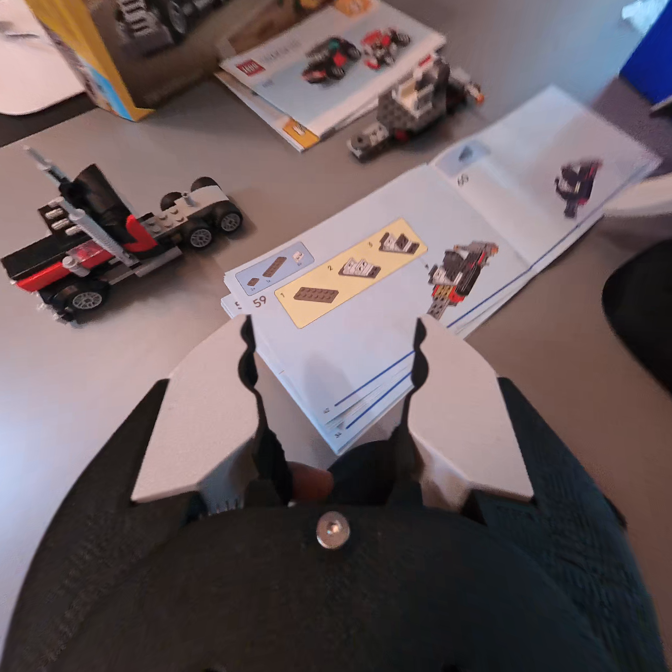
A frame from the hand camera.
Operator: Looking at this photo, what's the depth of the partly built grey lego assembly @ (411, 105)?
Options: 0.072 metres | 0.130 metres | 0.233 metres | 0.040 metres
Robot: 0.233 metres
Operator: Guess how far the spot at pixel (565, 29) is from the lens.
Options: 0.207 metres | 0.494 metres | 0.763 metres | 0.319 metres
Robot: 0.319 metres
Operator: Give the depth of the open instruction booklet @ (363, 349) relative to the camera.
Options: 0.189 metres | 0.312 metres
Robot: 0.189 metres
